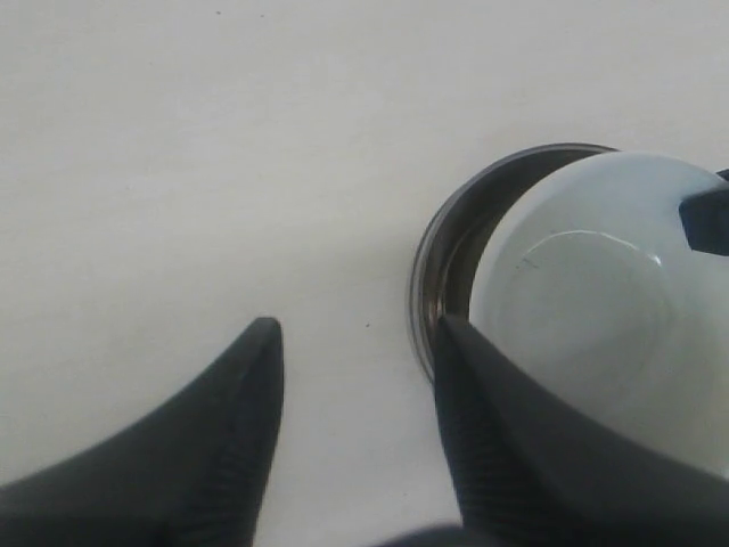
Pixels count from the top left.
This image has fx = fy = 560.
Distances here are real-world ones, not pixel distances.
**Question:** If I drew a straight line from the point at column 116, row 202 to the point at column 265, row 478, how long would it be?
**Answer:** 26.1 cm

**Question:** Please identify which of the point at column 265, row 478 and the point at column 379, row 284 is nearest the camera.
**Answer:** the point at column 265, row 478

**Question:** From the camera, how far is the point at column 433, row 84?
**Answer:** 35.2 cm

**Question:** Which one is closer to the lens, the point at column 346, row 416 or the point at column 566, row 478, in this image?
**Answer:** the point at column 566, row 478

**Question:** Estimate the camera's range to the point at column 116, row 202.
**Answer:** 32.7 cm

